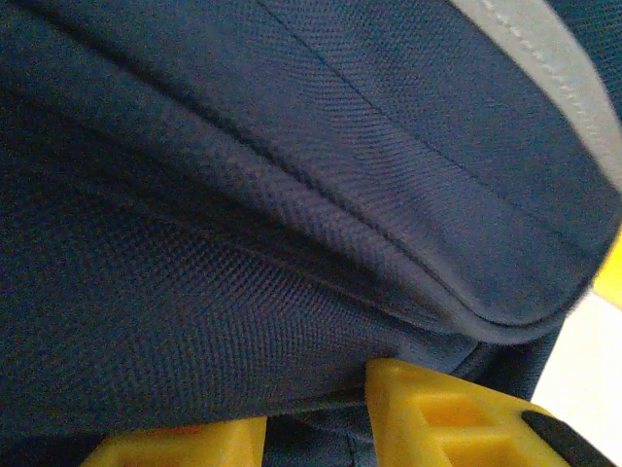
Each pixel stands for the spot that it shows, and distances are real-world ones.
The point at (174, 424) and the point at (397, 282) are 45 millimeters apart.
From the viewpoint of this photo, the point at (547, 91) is 94 millimeters away.
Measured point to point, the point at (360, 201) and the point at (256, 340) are 30 millimeters apart.
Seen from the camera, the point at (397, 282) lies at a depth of 73 millimeters.
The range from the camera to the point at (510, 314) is 96 millimeters.
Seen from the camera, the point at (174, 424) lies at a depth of 60 millimeters.
